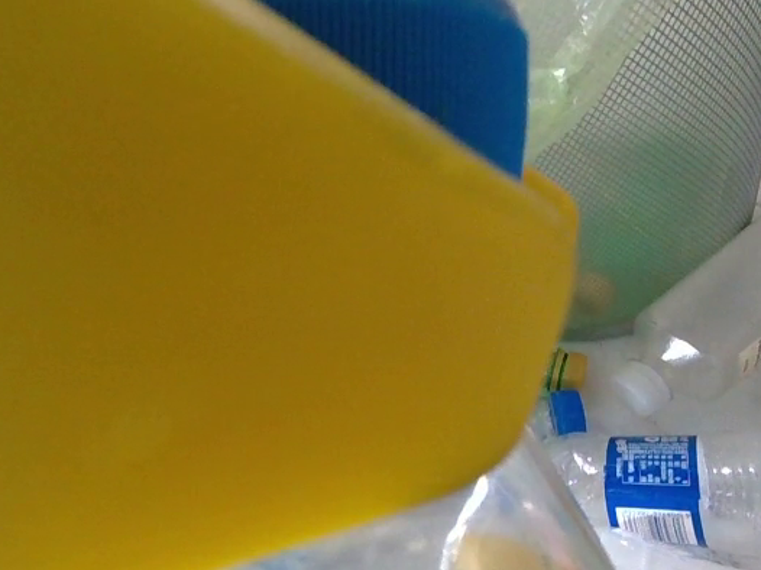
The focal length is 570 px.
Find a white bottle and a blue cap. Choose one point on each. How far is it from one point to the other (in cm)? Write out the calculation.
White bottle: pixel (711, 330), depth: about 32.4 cm
Blue cap: pixel (566, 407), depth: about 35.2 cm
Offset across the image: about 8.6 cm
Depth offset = 35.2 - 32.4 = 2.8 cm
Straight-line distance = sqrt(offset across the image^2 + depth offset^2) = sqrt(8.6^2 + 2.8^2) = 9.0 cm
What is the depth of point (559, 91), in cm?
23.5
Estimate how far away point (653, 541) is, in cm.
27.5
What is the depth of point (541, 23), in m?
0.21
